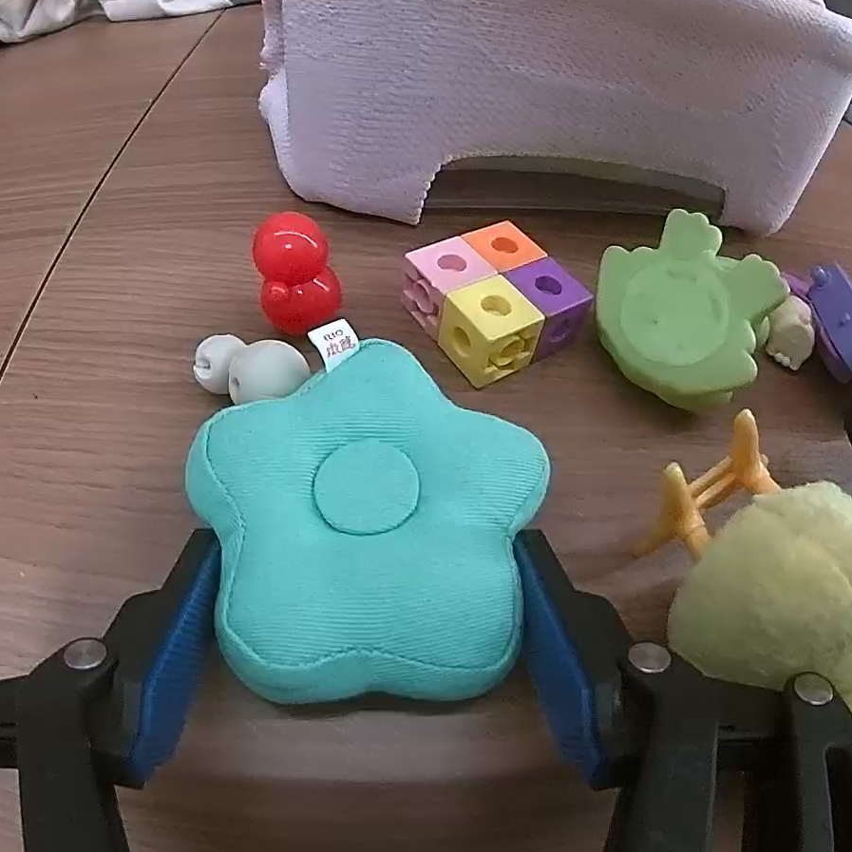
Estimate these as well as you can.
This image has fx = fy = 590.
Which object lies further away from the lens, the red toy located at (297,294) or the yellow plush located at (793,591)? The red toy is the farther one.
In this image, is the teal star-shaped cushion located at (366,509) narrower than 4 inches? yes
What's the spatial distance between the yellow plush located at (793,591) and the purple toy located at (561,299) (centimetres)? Best guess: 10.1 centimetres.
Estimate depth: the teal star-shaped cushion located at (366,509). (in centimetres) That's 10.7 centimetres.
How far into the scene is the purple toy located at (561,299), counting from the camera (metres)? Depth: 0.155 metres.
